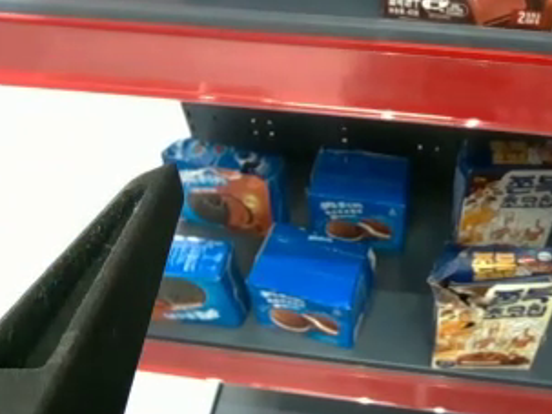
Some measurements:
The range from the camera to the spot at pixel [31, 51] is 35.7cm.
The distance between the lens and the spot at pixel [365, 134] is 73.3cm.
As far as I can tell, the spot at pixel [237, 325] is 67.4cm from the camera.
